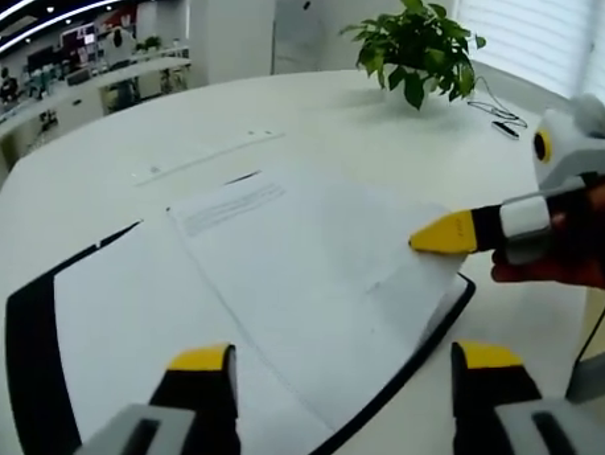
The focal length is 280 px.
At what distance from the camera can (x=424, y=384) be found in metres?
0.174

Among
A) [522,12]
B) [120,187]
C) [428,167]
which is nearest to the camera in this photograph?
[120,187]

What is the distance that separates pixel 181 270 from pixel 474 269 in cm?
30.7

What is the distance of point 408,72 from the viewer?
608 mm

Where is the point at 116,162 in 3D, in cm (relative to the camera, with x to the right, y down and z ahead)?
(-37.3, -12.2, 45.1)

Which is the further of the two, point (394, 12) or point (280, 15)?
point (280, 15)

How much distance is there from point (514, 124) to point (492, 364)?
1116 mm

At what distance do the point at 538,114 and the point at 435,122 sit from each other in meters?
1.726

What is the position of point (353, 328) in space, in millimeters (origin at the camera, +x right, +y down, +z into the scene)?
(38, 80, 207)

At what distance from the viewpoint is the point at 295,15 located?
2649 millimetres

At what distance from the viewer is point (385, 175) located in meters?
0.408

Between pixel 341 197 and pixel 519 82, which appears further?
pixel 519 82

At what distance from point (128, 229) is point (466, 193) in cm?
48.8

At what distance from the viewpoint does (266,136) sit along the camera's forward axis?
0.511m

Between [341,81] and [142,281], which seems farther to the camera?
[341,81]

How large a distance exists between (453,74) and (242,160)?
67.7 cm

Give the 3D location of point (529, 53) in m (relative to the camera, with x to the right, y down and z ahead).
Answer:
(1.654, -1.336, 1.261)

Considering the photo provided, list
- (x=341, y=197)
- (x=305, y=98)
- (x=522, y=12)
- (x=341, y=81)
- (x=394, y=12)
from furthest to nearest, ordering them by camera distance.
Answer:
1. (x=394, y=12)
2. (x=522, y=12)
3. (x=341, y=81)
4. (x=305, y=98)
5. (x=341, y=197)

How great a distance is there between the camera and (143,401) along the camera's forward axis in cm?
15.5

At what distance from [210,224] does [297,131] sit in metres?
0.314

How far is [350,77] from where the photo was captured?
108.9 centimetres

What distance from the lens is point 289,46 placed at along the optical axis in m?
2.958

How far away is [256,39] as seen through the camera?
94.64 inches
